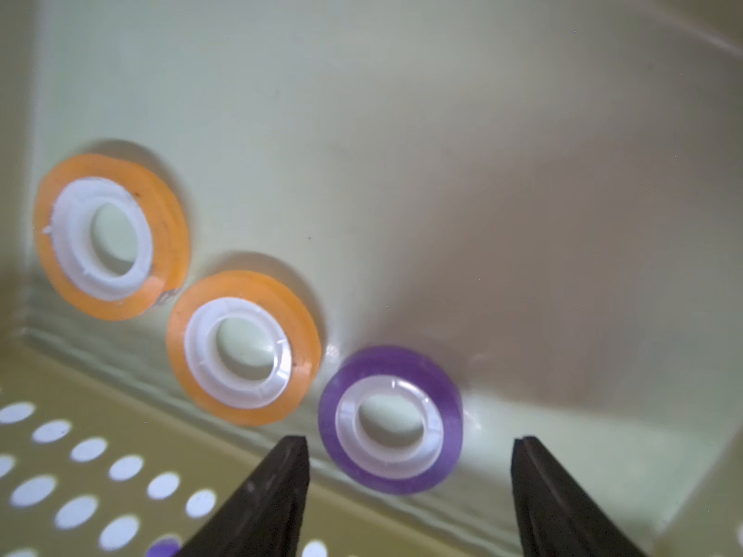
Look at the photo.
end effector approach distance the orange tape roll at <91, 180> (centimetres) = 4.7
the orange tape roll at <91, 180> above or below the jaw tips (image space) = above
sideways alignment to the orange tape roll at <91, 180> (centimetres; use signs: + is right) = -11.4
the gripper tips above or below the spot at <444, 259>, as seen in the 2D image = below
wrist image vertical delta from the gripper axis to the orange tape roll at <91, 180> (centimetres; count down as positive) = -6.8
